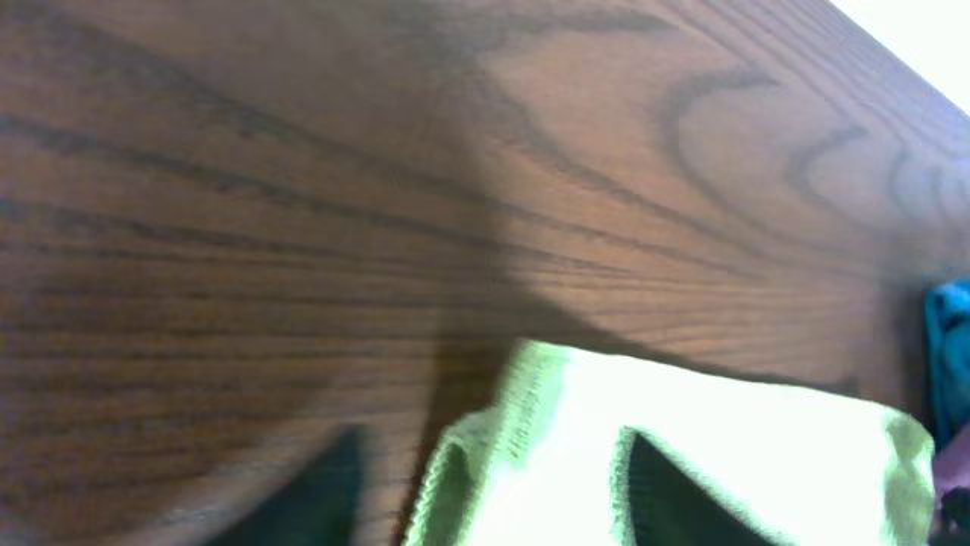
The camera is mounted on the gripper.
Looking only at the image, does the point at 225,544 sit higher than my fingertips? no
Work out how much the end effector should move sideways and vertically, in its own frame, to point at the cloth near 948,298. 324 millimetres right, 95 millimetres down
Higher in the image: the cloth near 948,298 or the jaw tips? the cloth near 948,298
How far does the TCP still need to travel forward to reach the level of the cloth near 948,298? about 231 millimetres
